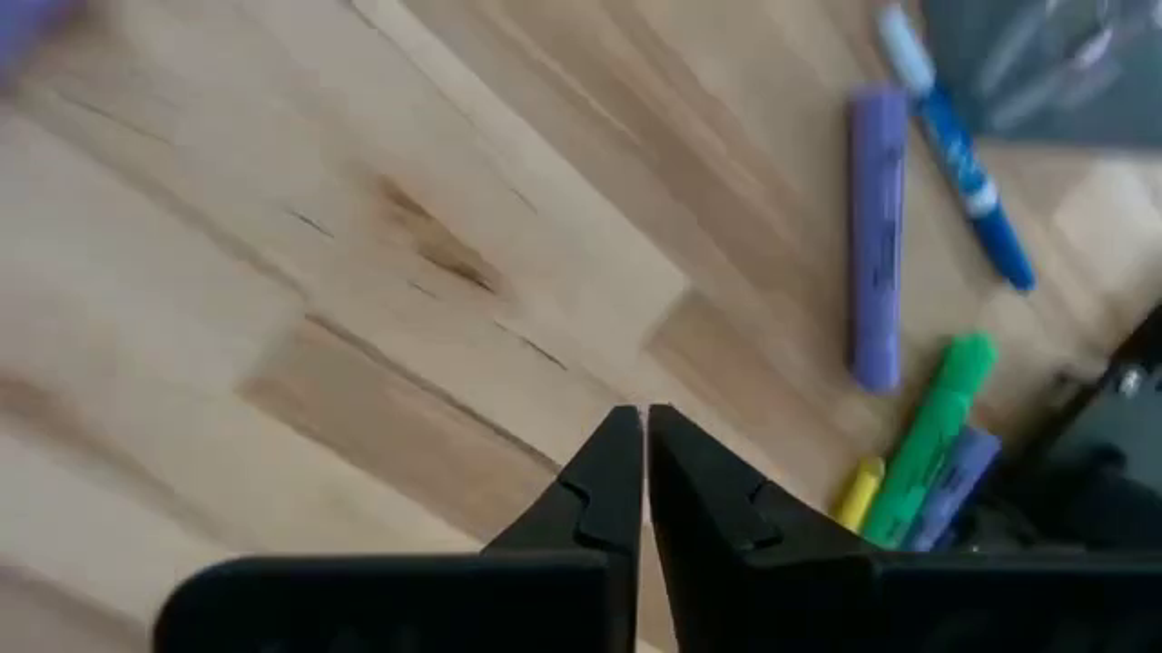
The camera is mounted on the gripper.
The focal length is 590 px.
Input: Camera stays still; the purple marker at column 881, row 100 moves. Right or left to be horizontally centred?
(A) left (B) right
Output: (A)
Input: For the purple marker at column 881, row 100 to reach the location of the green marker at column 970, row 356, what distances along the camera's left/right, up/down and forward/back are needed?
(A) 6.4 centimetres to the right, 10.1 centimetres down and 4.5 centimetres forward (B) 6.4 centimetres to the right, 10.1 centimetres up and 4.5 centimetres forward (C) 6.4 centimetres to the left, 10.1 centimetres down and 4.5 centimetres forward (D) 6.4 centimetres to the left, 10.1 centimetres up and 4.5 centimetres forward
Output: (A)
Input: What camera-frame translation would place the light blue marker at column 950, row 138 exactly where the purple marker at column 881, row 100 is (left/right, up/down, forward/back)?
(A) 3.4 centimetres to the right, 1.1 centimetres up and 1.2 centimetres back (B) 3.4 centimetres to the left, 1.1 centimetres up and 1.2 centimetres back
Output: (B)
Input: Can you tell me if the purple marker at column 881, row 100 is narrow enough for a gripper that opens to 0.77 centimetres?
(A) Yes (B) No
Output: (B)
